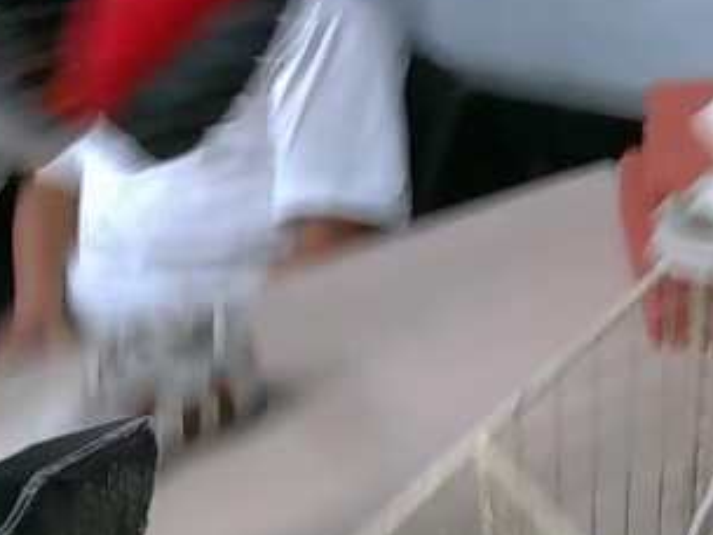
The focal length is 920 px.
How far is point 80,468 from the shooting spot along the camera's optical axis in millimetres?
82

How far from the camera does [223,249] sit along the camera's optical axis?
35.22 inches

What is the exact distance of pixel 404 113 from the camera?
97.0 cm

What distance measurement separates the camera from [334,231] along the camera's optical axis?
937mm

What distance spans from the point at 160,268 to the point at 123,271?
3.4 cm

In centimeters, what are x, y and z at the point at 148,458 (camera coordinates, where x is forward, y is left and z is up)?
(10.0, 2.3, -2.1)

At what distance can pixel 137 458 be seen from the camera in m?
0.096

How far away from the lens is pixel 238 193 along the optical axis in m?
0.900

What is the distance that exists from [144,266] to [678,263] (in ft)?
2.363

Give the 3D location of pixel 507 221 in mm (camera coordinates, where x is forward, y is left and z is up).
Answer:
(774, -126, 37)

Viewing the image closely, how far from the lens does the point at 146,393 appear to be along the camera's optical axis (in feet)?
1.601

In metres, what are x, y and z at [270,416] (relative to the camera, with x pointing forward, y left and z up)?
(0.523, 0.050, -0.086)

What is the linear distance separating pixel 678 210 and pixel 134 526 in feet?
0.545

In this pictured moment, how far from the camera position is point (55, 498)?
76 mm

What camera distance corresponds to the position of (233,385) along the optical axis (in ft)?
1.642
